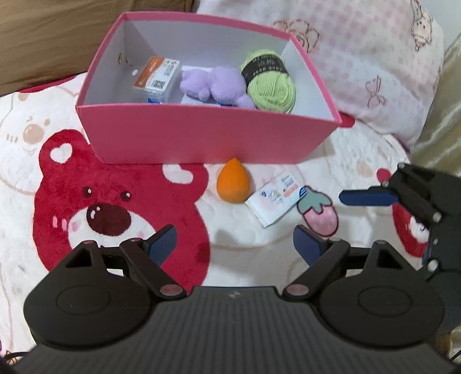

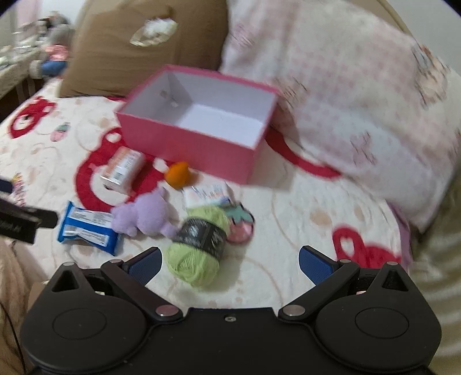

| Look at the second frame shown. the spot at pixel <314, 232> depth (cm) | 36.8 |
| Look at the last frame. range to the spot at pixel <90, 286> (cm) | 6.2 |
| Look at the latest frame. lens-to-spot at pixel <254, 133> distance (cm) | 48.5 |
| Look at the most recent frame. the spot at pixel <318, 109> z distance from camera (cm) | 40.7 |
